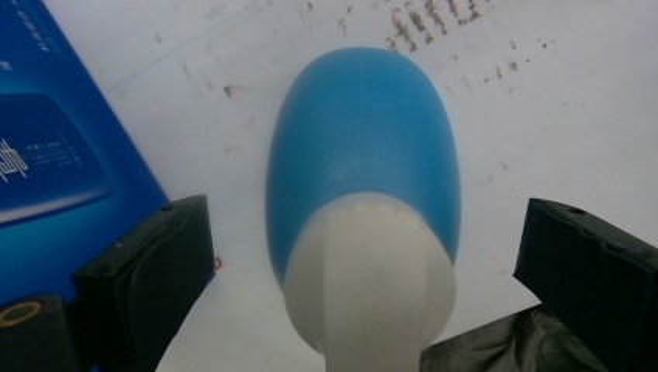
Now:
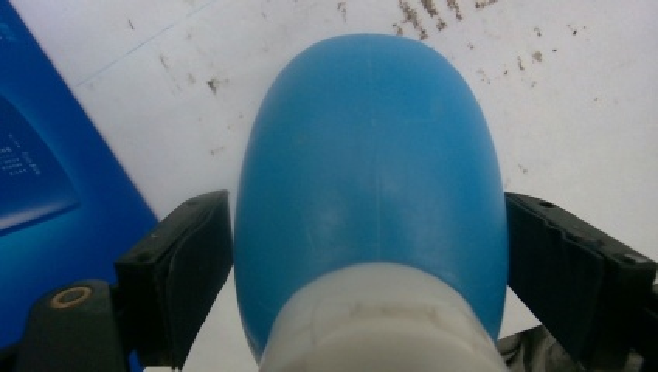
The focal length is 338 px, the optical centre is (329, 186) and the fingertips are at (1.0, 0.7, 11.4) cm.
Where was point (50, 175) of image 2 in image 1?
[89, 167]
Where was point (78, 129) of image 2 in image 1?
[109, 129]
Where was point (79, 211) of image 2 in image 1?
[112, 199]
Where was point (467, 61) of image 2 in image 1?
[452, 69]
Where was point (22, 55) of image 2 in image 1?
[65, 64]
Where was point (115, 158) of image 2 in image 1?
[140, 155]
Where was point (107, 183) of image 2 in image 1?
[134, 176]
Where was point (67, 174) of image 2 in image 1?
[102, 167]
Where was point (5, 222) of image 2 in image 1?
[54, 204]
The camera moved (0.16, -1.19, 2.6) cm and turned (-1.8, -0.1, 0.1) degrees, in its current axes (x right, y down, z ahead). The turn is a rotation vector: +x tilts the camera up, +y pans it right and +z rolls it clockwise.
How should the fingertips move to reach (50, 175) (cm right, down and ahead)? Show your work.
Same point in image 1: (89, 167)
Lens distortion: small
With the camera's turn undone = (89, 167) rotated by (1.8, 0.1, -0.1) degrees = (89, 157)
Disparity in x = 89 - 50 = 39 px
Pixels from centre = 89 - 329 = -240 px
Depth = (focal length * move right - pixels from centre * move ahead) / disparity = (338 * 0.16 - (-240) * 2.6) / 39 = (54.08 - (-624)) / 39 = 678.08 / 39 = 17.4 cm
Right of the camera ~ -14.5 cm
Down from the camera ~ -0.5 cm
Offset = (right, down, depth) - fingertips = (-14.5, -0.5, 17.4) - (1.0, 0.7, 11.4) = (-15.5, -1.2, 6.0) cm
If I closed now, would that point be between the fingertips? no
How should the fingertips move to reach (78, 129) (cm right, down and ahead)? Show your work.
Same point in image 1: (109, 129)
Lens distortion: small
With the camera's turn undone = (109, 129) rotated by (1.8, 0.1, -0.1) degrees = (108, 118)
Disparity in x = 108 - 78 = 30 px
Pixels from centre = 108 - 329 = -221 px
Depth = (focal length * move right - pixels from centre * move ahead) / disparity = (338 * 0.16 - (-221) * 2.6) / 30 = (54.08 - (-574.6)) / 30 = 628.68 / 30 = 21.0 cm
Right of the camera ~ -15.8 cm
Down from the camera ~ -3.6 cm
Offset = (right, down, depth) - fingertips = (-15.8, -3.6, 21.0) - (1.0, 0.7, 11.4) = (-16.8, -4.3, 9.6) cm
If I closed now, would that point be between the fingertips? no
